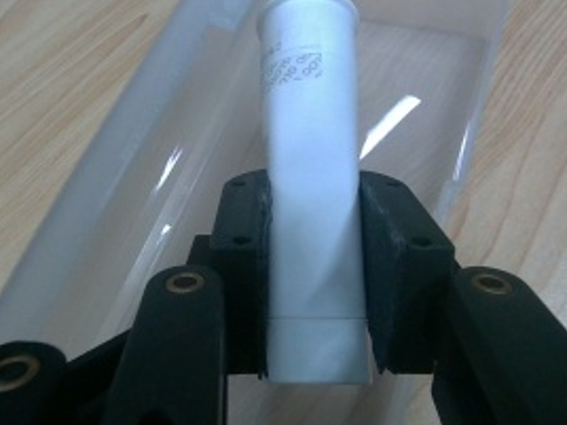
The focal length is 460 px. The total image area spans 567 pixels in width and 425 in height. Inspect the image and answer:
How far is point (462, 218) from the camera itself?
0.454 feet

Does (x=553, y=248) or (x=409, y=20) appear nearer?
(x=553, y=248)

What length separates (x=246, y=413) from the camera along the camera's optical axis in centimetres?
12.5

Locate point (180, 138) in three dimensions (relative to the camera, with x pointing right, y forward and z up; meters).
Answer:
(-0.037, 0.165, 0.027)

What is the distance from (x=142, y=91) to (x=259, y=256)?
12.3 centimetres

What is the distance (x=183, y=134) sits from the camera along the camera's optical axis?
166 mm

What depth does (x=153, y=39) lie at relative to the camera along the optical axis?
18.8cm

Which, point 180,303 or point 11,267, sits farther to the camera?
point 11,267

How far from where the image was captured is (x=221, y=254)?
7.6cm

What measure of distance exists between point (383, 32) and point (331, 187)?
0.102 metres

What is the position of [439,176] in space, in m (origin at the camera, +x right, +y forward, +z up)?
(0.049, 0.145, 0.011)

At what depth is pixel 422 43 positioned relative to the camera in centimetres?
16.7

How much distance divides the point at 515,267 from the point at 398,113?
61 mm

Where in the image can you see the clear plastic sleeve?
(445, 79)

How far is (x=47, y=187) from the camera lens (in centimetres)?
16.4

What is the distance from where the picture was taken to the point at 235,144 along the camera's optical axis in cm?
15.9

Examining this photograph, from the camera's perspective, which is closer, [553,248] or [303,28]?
[303,28]

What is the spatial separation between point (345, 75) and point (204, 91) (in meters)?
0.084

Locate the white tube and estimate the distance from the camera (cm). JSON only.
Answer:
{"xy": [307, 142], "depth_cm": 9.6}
